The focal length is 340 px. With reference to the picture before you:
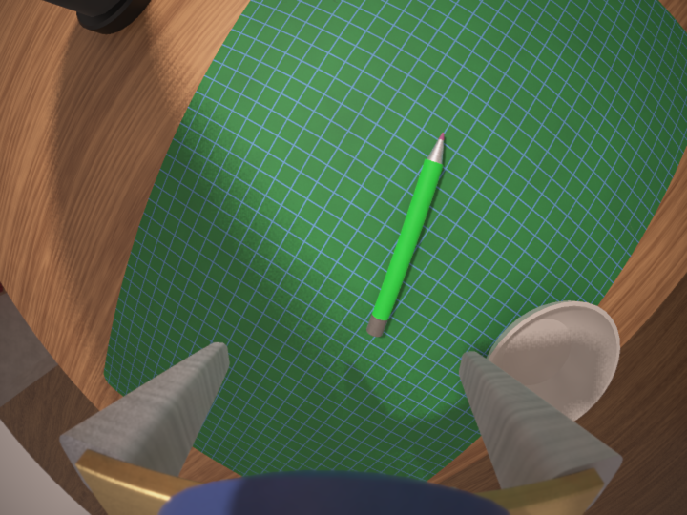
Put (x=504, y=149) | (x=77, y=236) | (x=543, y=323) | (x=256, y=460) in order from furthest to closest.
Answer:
(x=256, y=460) > (x=77, y=236) > (x=543, y=323) > (x=504, y=149)

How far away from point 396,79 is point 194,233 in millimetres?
178

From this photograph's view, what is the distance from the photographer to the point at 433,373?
0.244m

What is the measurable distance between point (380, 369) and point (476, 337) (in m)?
0.076

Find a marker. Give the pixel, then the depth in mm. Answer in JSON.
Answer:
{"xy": [407, 238], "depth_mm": 208}

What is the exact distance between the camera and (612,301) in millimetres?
212

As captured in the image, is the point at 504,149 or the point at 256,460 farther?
the point at 256,460

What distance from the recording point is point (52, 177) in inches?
9.71

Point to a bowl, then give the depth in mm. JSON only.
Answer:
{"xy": [561, 354], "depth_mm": 223}

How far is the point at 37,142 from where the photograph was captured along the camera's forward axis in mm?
239

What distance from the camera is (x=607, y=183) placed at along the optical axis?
190mm

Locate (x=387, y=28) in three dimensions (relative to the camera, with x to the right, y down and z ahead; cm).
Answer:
(2.9, -14.8, 18.5)

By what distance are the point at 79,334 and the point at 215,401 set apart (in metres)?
0.179

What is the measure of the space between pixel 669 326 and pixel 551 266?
5.280 feet

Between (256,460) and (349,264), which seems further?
(256,460)

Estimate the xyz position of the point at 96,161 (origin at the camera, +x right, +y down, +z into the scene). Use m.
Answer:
(-0.215, -0.083, 0.236)

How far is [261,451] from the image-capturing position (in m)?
0.291

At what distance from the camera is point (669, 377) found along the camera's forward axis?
1096 mm

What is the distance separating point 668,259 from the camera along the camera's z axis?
0.642 ft
